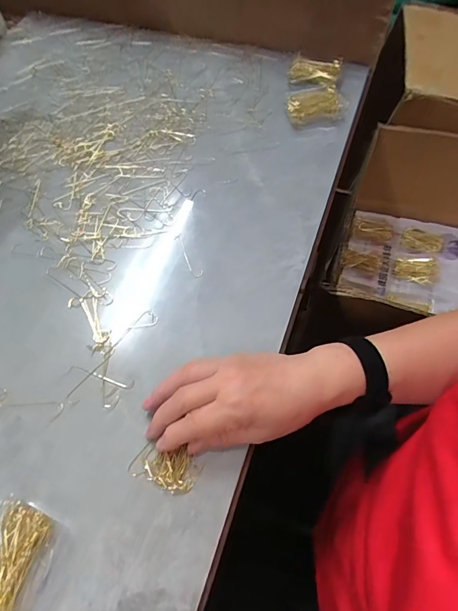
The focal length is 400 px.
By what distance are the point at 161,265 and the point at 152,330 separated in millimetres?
75

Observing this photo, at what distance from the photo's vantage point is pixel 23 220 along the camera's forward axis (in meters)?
0.466

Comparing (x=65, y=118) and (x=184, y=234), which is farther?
(x=65, y=118)

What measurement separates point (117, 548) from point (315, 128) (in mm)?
519

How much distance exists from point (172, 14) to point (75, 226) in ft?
1.543

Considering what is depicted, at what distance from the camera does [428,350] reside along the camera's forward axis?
13.79 inches

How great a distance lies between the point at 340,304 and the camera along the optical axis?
49.3 cm

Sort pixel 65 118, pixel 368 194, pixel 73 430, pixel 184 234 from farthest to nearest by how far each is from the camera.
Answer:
pixel 368 194 > pixel 65 118 > pixel 184 234 > pixel 73 430

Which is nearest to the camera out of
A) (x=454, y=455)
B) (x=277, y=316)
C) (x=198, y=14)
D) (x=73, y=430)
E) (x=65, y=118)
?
(x=454, y=455)

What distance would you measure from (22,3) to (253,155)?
2.251 feet

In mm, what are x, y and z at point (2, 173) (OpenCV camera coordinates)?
(-291, -169, 510)

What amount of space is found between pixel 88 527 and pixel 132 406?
0.097m

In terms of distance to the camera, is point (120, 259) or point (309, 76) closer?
point (120, 259)

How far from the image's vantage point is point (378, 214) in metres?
0.780

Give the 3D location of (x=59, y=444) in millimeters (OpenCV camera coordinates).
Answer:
(-144, 118, 339)

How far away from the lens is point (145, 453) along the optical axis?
0.333m

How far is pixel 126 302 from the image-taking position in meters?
0.406

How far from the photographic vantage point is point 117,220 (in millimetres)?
459

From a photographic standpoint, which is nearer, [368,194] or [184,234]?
[184,234]

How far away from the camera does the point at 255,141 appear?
52.0 cm

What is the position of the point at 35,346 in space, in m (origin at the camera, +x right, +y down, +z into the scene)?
(-0.189, 0.040, 0.388)

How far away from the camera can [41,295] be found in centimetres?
41.7

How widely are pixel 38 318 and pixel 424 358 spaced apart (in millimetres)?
369
